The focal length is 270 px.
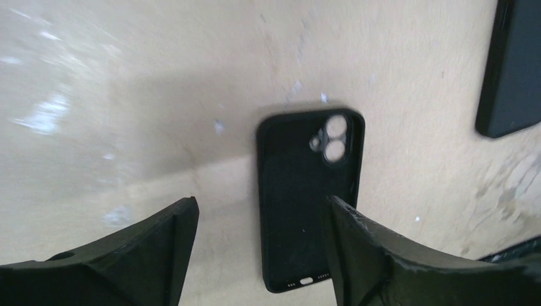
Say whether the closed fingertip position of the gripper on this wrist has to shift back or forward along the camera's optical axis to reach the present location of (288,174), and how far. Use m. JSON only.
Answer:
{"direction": "forward", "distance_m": 0.044}

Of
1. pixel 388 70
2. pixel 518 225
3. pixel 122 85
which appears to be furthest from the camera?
pixel 518 225

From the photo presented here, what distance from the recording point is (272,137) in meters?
0.17

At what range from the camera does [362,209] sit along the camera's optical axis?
0.766 ft

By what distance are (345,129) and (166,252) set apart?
141 mm

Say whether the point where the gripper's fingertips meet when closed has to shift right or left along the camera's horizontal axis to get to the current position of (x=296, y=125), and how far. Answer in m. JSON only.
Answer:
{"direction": "right", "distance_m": 0.022}

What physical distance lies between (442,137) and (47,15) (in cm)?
27.1

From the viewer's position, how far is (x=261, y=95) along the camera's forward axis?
0.550ft

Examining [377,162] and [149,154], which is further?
[377,162]

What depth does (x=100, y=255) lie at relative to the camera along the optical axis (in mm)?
71

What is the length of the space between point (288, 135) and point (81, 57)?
0.387 ft

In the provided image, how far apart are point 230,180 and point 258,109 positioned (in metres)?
0.05

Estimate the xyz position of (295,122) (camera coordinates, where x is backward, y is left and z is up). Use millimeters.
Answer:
(-175, -13, 21)

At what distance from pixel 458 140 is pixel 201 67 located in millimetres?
221

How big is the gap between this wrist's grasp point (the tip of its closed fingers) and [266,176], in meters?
0.04

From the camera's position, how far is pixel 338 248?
0.381 feet

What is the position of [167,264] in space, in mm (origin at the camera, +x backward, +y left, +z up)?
(-104, 41, -41)

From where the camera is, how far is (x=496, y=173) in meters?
0.27

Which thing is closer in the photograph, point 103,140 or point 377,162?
point 103,140

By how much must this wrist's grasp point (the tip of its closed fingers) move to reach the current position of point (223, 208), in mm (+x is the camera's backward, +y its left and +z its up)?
(-42, 28, -12)

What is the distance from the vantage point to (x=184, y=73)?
0.491 feet

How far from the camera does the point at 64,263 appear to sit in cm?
5.9

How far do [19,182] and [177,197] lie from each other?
0.267ft

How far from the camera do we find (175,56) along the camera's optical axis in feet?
0.48

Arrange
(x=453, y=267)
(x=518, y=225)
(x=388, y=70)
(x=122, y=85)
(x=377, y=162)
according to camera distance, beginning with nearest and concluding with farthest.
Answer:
1. (x=453, y=267)
2. (x=122, y=85)
3. (x=388, y=70)
4. (x=377, y=162)
5. (x=518, y=225)

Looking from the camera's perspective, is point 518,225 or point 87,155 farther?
point 518,225

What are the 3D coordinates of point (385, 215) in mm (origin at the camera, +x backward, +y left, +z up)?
(-245, -100, -53)
